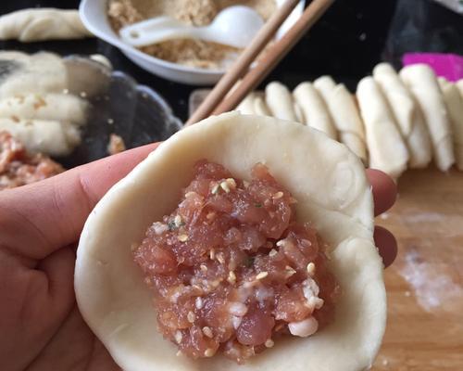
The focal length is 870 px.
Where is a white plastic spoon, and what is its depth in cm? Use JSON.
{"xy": [216, 31], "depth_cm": 73.1}
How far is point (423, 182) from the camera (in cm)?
65.0
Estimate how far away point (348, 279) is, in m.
0.45
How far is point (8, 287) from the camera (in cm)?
45.4
